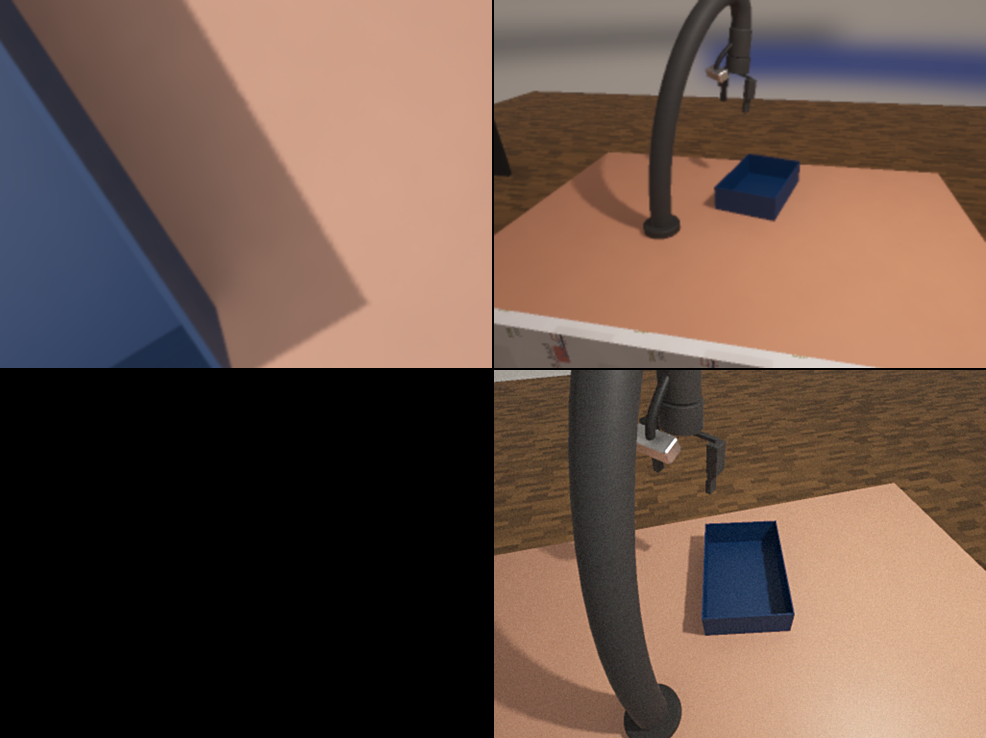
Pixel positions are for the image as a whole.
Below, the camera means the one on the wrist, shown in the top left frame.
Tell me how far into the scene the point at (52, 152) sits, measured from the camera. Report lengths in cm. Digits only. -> 32.0
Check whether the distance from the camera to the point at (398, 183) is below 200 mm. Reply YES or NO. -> NO
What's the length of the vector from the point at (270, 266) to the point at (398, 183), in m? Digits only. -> 0.052
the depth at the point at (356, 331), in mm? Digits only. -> 351
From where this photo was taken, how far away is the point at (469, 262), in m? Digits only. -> 0.349
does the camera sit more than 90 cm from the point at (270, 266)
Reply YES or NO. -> NO
